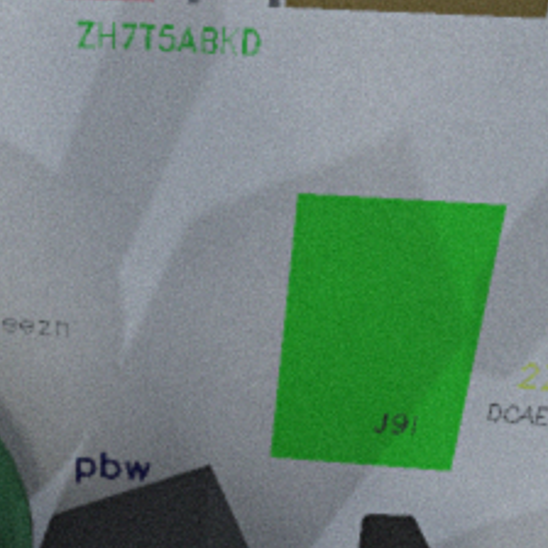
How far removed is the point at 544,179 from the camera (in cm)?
16.6

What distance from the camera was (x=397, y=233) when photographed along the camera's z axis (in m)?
0.168

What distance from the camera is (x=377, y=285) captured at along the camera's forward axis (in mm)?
171

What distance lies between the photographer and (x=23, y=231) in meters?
0.164

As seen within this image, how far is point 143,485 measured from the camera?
184mm

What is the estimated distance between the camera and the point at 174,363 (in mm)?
175

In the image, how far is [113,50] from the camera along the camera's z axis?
0.508 feet

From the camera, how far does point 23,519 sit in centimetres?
15.9
